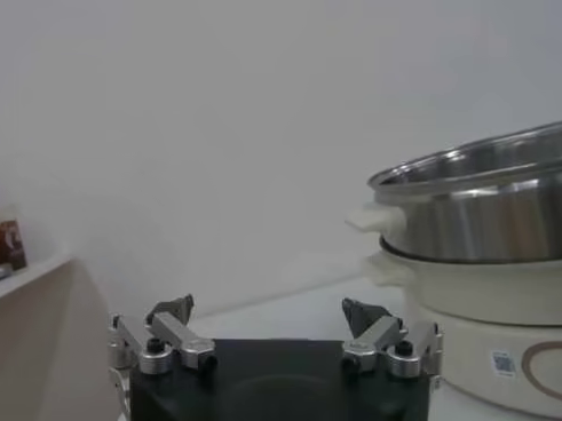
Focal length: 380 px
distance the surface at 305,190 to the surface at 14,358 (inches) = 28.7
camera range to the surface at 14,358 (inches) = 30.6
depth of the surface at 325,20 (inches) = 27.3
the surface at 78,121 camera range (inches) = 27.5
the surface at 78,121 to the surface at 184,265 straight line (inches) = 13.8
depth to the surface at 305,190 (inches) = 29.2
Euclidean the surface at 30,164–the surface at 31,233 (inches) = 5.6
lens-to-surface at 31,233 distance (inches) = 28.8
